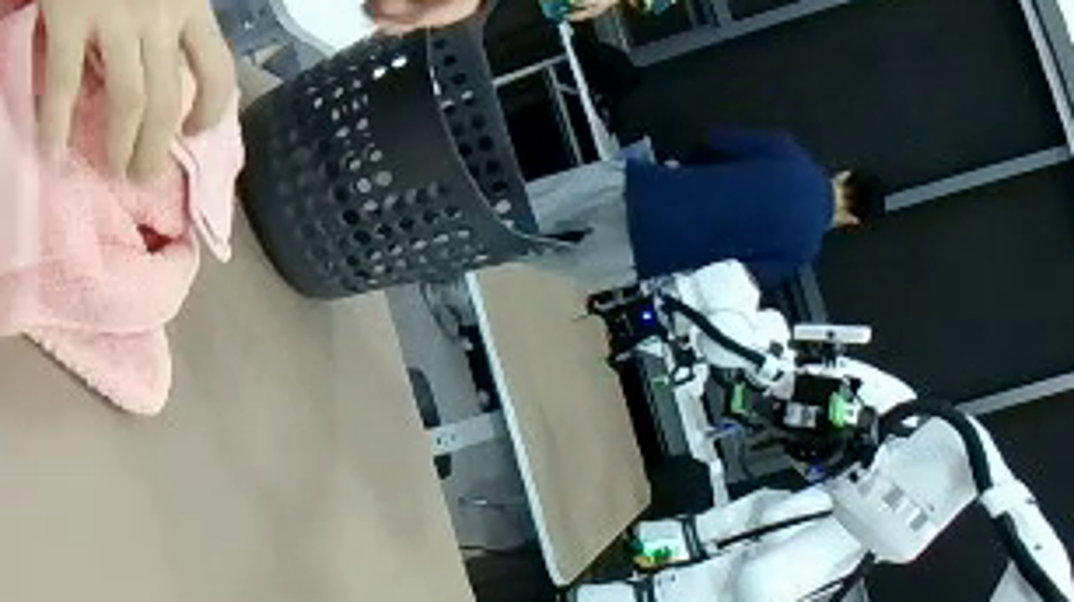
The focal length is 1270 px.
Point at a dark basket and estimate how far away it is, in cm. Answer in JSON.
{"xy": [383, 166], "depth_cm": 98.7}
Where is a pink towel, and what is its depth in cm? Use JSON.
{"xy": [54, 253], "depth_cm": 62.7}
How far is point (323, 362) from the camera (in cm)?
110.4
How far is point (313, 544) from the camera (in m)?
0.983
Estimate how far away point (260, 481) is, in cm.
92.6
